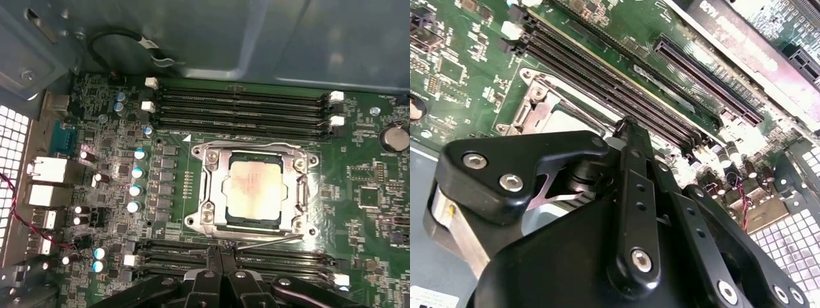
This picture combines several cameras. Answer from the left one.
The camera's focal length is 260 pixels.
[request] Find the depth of the cpu located at (x=255, y=190). Measure in centimetres.
[reply] roughly 19.5 centimetres
[request] Does the camera see the point at (x=15, y=37) from a shorter distance than the point at (x=159, y=250)? Write 1 for yes and 0 for no.
[reply] 1
[request] How far would I have to move to get from the cpu located at (x=255, y=190) to the point at (x=344, y=121) in a straight line (centimetres)?
[reply] roughly 8.7 centimetres
[request] Estimate the camera's range to the point at (x=331, y=82). Measure in centimetres.
[reply] roughly 21.0 centimetres
[request] Would the point at (x=344, y=121) be farther from the viewpoint than the point at (x=11, y=175)? Write 1 for yes and 0 for no.
[reply] 1
[request] How far away from the viewer does the point at (x=172, y=133) sit (centimetres)?
[reply] roughly 21.3 centimetres
[request] Estimate, in the real 3D scene, the distance from the point at (x=159, y=250) to the point at (x=140, y=114). Measure in centimetres.
[reply] roughly 10.7 centimetres
[request] How far away does the point at (x=140, y=114) sit from the point where this was shot (centimetres)?
[reply] roughly 20.0 centimetres
